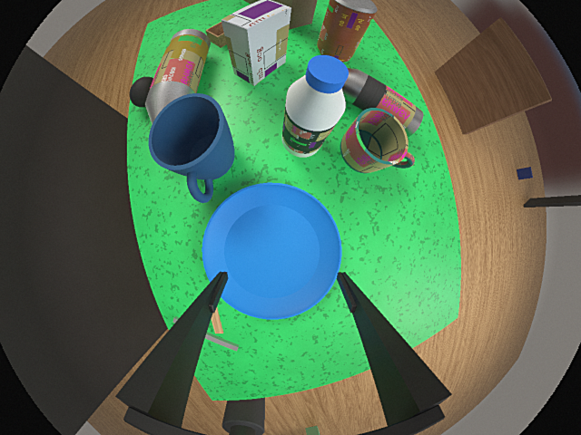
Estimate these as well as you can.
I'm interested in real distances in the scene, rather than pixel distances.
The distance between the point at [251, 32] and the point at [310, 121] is 13 cm.
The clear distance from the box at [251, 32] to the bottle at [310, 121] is 9 cm.
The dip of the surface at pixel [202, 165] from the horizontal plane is 90 deg.
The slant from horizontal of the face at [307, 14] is 90 deg.
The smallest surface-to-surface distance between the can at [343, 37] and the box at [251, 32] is 6 cm.
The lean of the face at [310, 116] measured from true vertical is 26 deg.
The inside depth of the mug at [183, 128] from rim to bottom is 9 cm.
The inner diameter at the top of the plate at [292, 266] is 17 cm.
